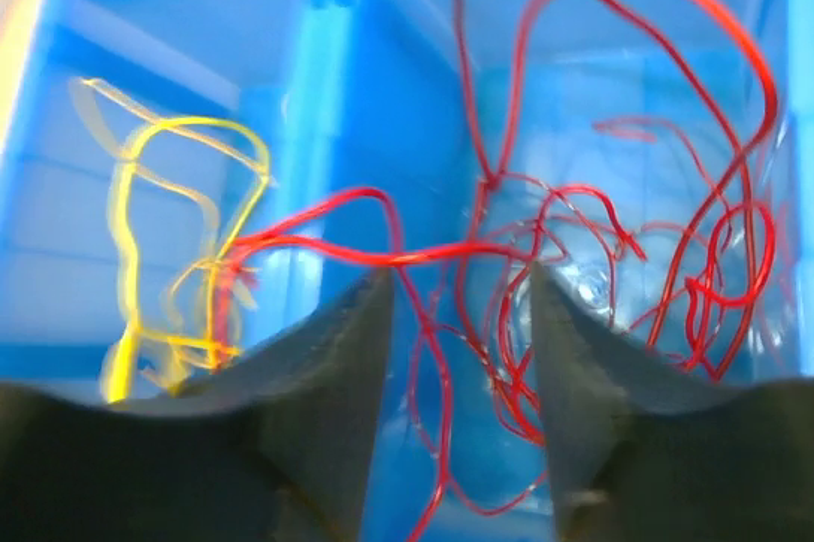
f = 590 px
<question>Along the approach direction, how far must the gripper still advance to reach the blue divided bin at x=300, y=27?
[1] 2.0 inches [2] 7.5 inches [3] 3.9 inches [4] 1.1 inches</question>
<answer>[3]</answer>
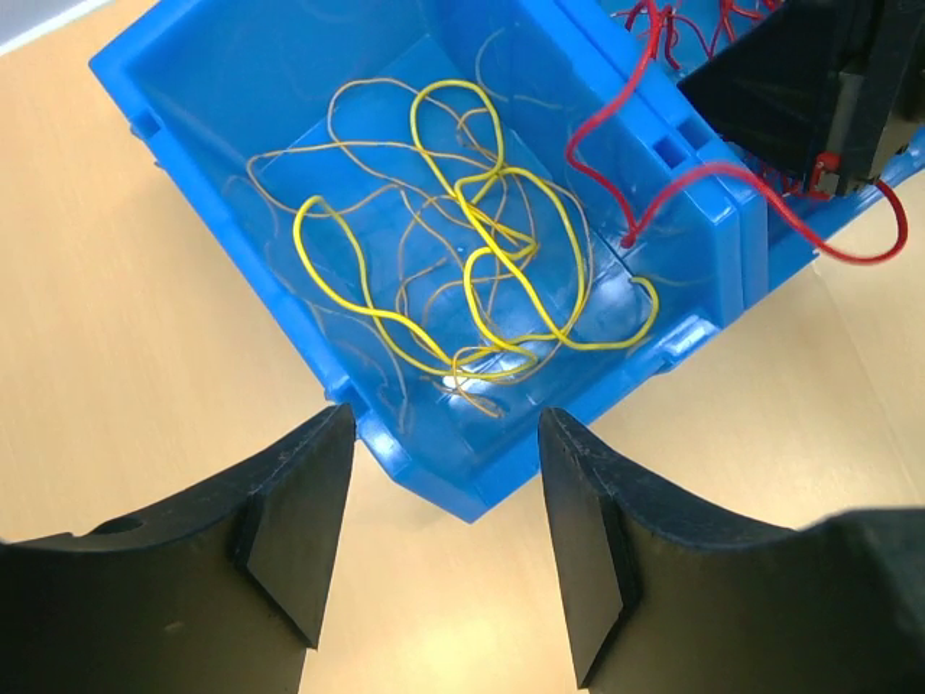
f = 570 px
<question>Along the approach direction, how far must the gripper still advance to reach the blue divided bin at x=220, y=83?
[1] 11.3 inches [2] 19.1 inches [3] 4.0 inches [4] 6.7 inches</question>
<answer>[4]</answer>
